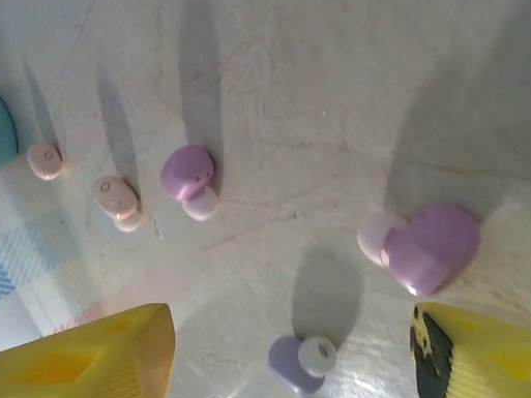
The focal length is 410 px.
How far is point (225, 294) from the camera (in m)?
0.170
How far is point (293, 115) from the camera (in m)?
0.106
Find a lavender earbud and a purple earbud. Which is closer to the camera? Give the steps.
Lavender earbud: at (305, 361), depth ≈ 13.1 cm
Purple earbud: at (430, 244), depth ≈ 8.4 cm
Compare the depths: 8.4 < 13.1
Answer: purple earbud
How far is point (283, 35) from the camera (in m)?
0.098
